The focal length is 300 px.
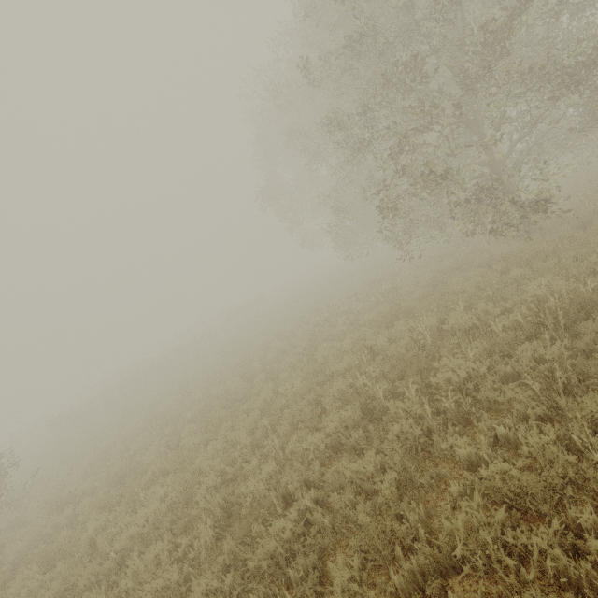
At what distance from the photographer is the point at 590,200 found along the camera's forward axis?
9828mm

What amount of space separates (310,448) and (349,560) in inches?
98.1

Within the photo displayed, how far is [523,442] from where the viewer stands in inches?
148

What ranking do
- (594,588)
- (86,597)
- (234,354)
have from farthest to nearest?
(234,354), (86,597), (594,588)

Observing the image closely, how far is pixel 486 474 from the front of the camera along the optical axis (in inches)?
137

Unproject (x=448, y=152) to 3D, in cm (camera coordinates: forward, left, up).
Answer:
(782, -392, 382)

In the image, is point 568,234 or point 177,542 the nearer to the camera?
point 177,542

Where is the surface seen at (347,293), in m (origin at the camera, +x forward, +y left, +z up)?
(17.94, -2.89, 0.31)

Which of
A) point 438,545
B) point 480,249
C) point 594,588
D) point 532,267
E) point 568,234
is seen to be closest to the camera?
point 594,588

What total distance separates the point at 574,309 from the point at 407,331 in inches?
145

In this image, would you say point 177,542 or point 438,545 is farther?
point 177,542

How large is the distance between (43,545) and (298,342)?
9411 millimetres

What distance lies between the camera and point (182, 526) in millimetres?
5492

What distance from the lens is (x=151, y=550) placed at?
5.39 metres

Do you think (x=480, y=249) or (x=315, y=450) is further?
(x=480, y=249)

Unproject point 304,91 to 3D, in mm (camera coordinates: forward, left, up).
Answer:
(16172, -278, 11245)

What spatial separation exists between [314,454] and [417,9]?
13400 millimetres

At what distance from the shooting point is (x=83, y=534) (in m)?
6.78

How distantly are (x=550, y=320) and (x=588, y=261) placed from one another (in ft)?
11.4

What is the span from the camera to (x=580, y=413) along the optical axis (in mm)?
3629

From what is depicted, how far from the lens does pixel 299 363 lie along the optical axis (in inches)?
420

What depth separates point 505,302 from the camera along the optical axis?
751 centimetres

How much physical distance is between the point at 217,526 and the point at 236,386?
6.72 meters
